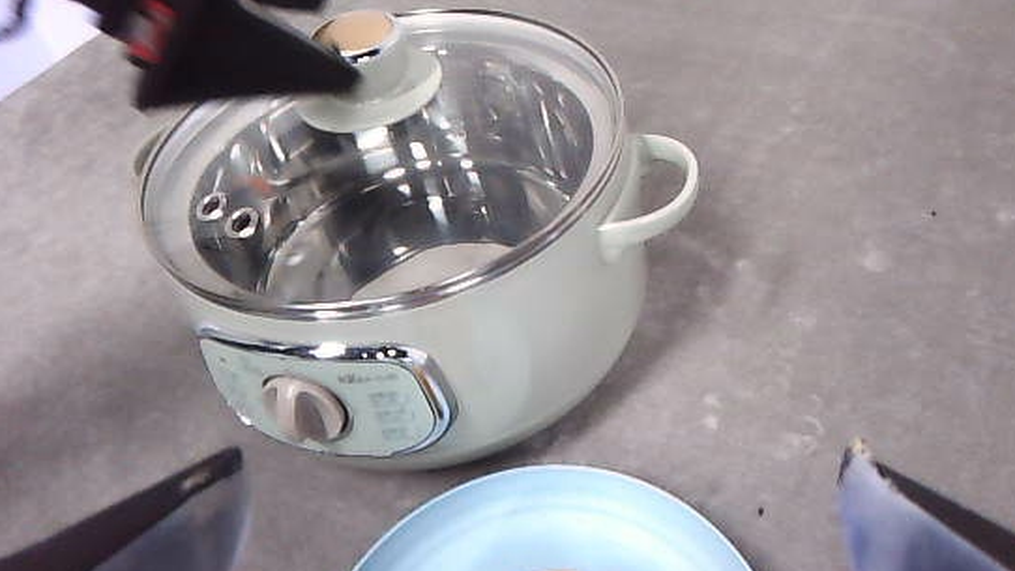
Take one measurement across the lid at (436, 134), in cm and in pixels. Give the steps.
True size ≈ 22.7 cm
Opposite edges: (191, 288), (582, 44)
Apparent size = √((582 − 191)² + (288 − 44)²) = 461 px
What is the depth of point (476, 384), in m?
0.379
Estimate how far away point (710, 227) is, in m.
0.539
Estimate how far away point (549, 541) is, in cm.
40.2
